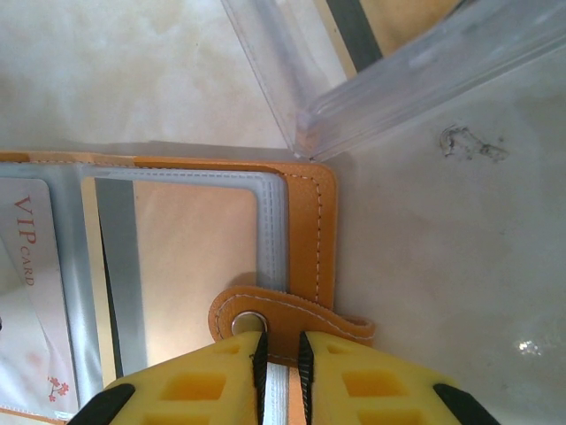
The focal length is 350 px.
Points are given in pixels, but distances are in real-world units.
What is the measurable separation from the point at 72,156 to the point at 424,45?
106 millimetres

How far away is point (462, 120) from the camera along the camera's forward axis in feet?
0.24

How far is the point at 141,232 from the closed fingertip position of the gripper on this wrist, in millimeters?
51

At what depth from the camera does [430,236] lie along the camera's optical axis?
82mm

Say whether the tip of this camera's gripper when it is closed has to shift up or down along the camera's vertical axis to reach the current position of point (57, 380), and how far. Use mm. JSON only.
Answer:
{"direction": "down", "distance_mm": 23}

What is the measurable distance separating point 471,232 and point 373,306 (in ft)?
0.10

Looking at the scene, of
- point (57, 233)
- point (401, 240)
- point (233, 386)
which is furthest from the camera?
point (57, 233)

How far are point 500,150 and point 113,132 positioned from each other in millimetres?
105

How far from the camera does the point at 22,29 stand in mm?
111

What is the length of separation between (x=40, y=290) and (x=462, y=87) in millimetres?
135

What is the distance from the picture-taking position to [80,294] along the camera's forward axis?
110 mm

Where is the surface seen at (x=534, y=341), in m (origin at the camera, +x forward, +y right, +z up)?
(0.079, 0.057, -0.029)

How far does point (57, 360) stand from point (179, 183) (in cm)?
8.3

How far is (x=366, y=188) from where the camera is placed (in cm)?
8.4

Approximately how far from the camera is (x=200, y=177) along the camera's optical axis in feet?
0.29

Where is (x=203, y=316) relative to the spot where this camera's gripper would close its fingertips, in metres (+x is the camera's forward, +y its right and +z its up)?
(0.005, -0.023, 0.007)

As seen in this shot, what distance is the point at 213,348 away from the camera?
0.08 m

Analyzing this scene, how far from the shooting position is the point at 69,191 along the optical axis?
0.10 meters

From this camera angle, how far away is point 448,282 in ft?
0.27

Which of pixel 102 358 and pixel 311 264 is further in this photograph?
pixel 102 358

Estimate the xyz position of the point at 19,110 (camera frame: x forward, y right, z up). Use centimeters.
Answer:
(11.9, -9.1, 3.7)

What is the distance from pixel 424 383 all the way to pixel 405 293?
0.086 ft

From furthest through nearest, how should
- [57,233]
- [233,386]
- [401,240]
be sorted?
[57,233], [401,240], [233,386]

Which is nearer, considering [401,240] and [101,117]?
[401,240]

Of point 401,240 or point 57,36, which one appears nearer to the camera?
point 401,240

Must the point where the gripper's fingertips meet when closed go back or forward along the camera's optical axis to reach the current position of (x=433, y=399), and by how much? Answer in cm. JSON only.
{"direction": "back", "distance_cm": 3.5}

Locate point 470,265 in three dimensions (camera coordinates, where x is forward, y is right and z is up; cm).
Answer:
(8.0, 4.3, -1.1)
